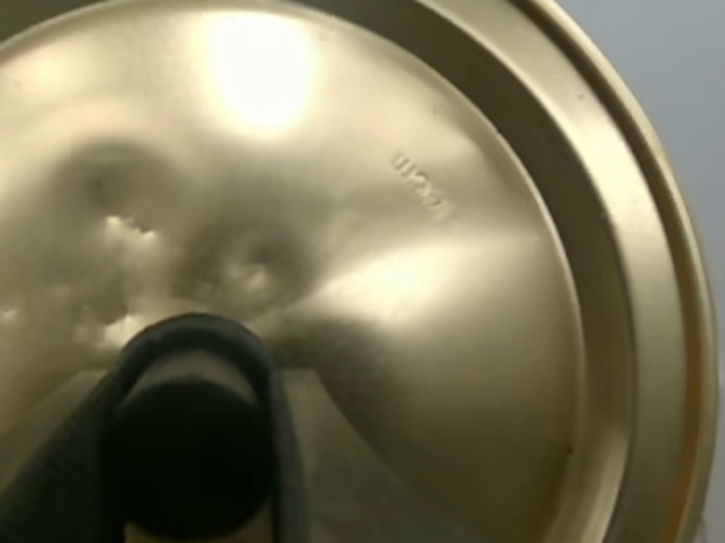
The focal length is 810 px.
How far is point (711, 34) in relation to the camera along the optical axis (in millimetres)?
382

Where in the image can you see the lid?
(434, 228)

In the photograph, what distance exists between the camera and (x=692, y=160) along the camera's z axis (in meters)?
0.41

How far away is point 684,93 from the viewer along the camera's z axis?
0.39 m

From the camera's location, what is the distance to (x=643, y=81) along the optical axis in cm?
38.3

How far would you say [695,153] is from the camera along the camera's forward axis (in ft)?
1.33

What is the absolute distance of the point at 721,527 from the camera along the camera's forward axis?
523 millimetres
